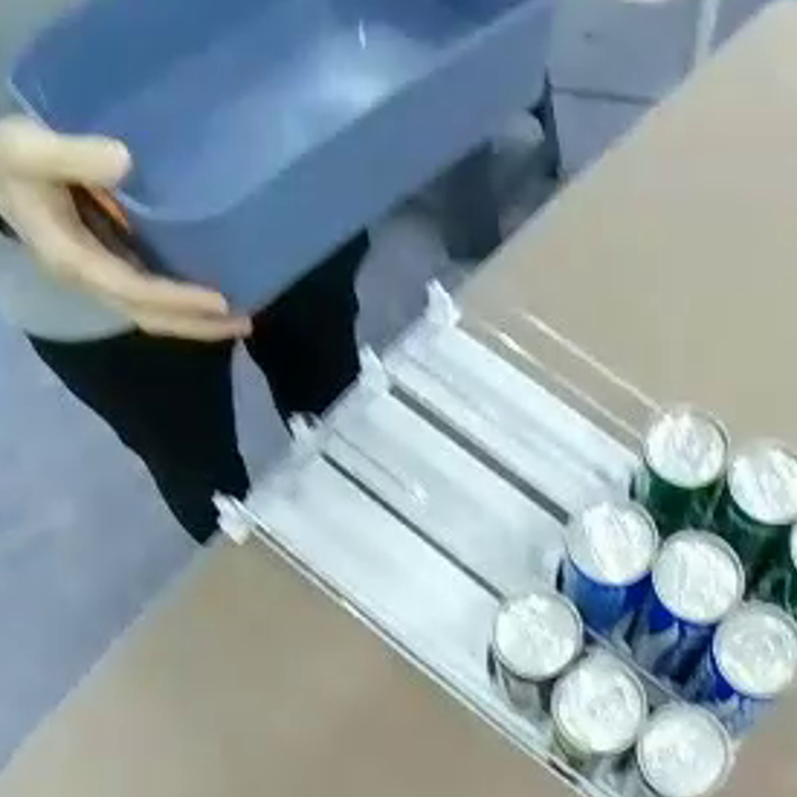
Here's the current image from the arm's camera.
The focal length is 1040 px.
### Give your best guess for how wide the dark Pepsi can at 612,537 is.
4.7 cm

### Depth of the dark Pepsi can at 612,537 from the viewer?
58.2 cm

